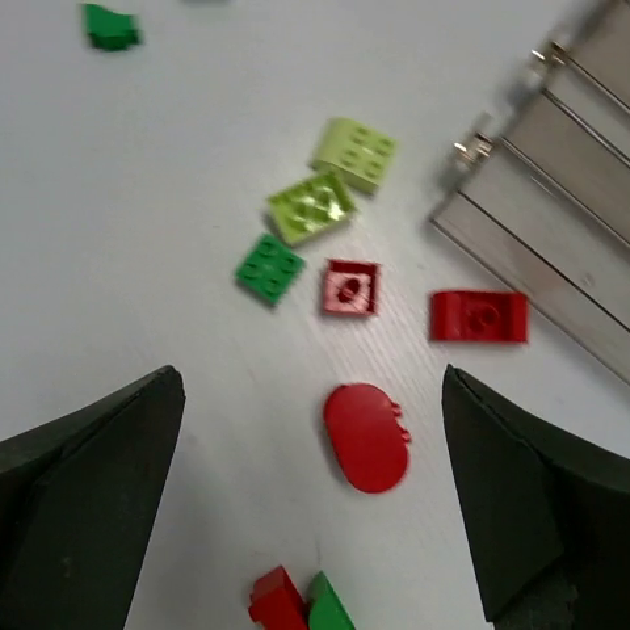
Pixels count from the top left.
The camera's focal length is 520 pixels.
Input: Which sits closer to the frame's right border: the red square plastic brick at x=278, y=609 or the red lego at x=466, y=315?
Output: the red lego
Input: With only rightward moves allowed in the camera's view, which of the red square plastic brick at x=278, y=609 or the dark green lego at x=110, y=32 should be moved to close the gap between them?
Output: the dark green lego
Input: If a laser dot intended for the red lego at x=466, y=315 fell on the dark green lego at x=110, y=32, would the dot be off to the right or left of where it should be?
Output: left
